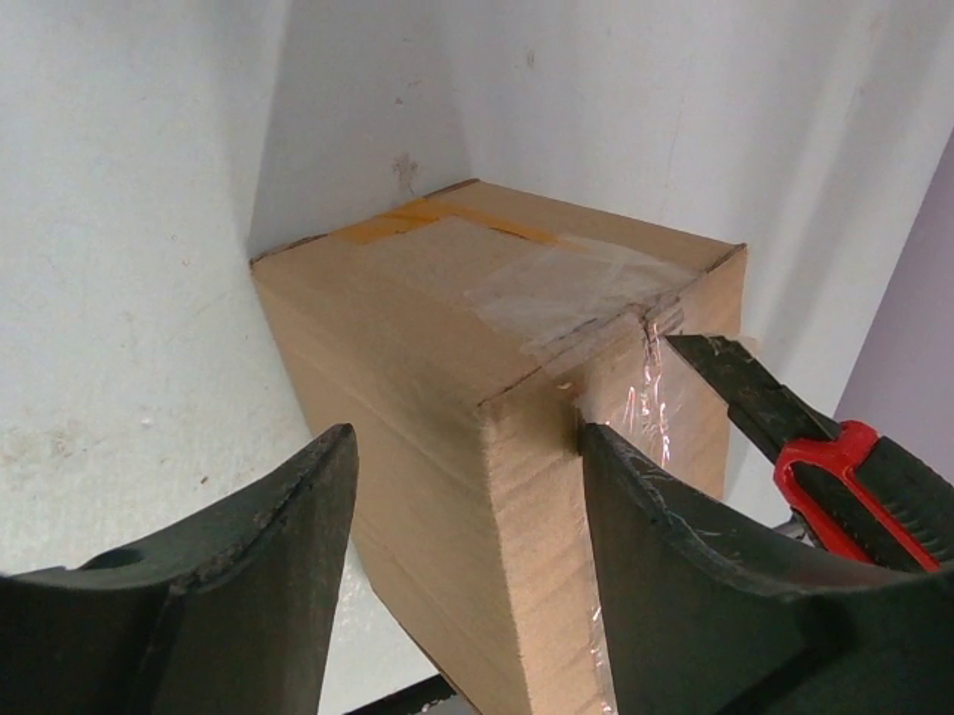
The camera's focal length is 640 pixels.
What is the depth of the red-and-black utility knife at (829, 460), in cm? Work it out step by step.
Physical span: about 2.4 cm
Endpoints: (793, 511), (858, 422)
Span in pixels = sqrt((858 - 793)^2 + (511 - 422)^2) = 110 px
Depth = focal length * physical span / span in pixels = 640 * 2.4 / 110 = 14.0 cm
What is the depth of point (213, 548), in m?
0.077
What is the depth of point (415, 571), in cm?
20.6
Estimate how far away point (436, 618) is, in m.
0.213
